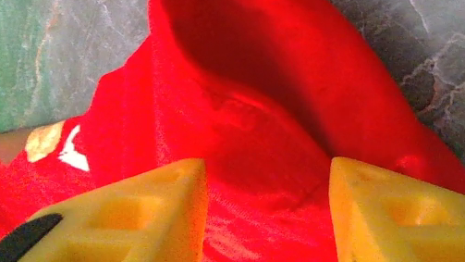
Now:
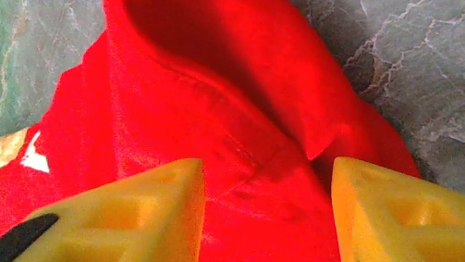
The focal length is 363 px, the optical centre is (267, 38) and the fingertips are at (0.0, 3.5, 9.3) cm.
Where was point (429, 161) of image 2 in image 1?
out of view
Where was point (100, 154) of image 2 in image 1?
[141, 161]
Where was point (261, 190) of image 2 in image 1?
[308, 217]
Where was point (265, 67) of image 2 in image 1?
[320, 88]
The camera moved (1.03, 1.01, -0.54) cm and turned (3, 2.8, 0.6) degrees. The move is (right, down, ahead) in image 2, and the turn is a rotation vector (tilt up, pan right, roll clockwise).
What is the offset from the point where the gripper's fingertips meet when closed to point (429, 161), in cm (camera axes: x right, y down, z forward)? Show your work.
Match in image 1: out of view, so can't triangulate
Depth ~ 10.1 cm
Right of the camera = (x - centre x) * depth / focal length = (429 - 267) * 10.1 / 363 = 4.5 cm
Down from the camera = (y - centre y) * depth / focal length = (161 - 38) * 10.1 / 363 = 3.4 cm
Offset = (right, down, depth) - fingertips = (4.5, 3.4, 10.1) - (0.0, 3.5, 9.3) = (4.5, -0.1, 0.8) cm
Between the fingers? maybe
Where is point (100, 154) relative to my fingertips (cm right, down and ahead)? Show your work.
Match in image 1: (141, 161)
Lens distortion: small
With the camera's turn undone = (141, 161) rotated by (-3, -2.8, -0.6) degrees = (119, 187)
Parallax in y = 187 - 154 = 33 px
Pixels from centre = 187 - 38 = 149 px
Depth = (focal length * move down - pixels from centre * move ahead) / parallax = (363 * 1.01 - 149 * (-0.54)) / 33 = (366.63 - (-80.46)) / 33 = 447.09 / 33 = 13.5 cm
Right of the camera = (x - centre x) * depth / focal length = (100 - 267) * 13.5 / 363 = -6.2 cm
Down from the camera = (y - centre y) * depth / focal length = (154 - 38) * 13.5 / 363 = 4.3 cm
Offset = (right, down, depth) - fingertips = (-6.2, 4.3, 13.5) - (0.0, 3.5, 9.3) = (-6.2, 0.8, 4.2) cm
Between the fingers? no
